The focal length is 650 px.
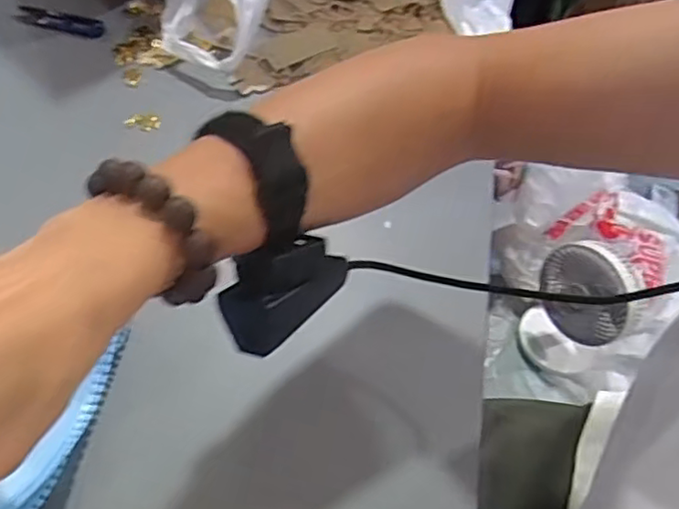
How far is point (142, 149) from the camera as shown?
63.2 centimetres

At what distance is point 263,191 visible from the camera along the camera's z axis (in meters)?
0.278

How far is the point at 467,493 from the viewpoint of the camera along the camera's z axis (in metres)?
0.433

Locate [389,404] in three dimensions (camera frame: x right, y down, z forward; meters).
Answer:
(0.031, 0.099, 0.446)

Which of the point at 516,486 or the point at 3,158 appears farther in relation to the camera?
the point at 3,158

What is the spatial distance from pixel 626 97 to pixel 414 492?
262 millimetres

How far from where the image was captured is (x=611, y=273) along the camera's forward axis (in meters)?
1.059

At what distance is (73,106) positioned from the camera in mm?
574

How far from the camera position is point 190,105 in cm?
58.6

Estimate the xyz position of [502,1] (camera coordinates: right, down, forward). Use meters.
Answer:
(0.143, -0.231, 0.627)

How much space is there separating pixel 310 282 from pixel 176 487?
0.182 meters

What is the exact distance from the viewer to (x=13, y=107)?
1.834ft

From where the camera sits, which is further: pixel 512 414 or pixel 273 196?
pixel 512 414

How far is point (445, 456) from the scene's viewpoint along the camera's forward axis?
435mm

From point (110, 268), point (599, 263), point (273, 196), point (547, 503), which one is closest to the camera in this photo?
point (110, 268)

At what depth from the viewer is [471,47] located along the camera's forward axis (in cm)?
34.7

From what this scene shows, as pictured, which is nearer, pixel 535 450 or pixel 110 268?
pixel 110 268

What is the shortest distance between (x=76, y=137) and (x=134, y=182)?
1.304 ft

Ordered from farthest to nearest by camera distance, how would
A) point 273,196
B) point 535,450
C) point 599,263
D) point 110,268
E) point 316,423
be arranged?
1. point 599,263
2. point 535,450
3. point 316,423
4. point 273,196
5. point 110,268

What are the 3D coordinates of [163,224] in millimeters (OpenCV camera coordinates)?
(-69, -12, 245)

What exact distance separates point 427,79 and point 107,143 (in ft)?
1.313

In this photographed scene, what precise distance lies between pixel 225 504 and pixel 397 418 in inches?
4.95
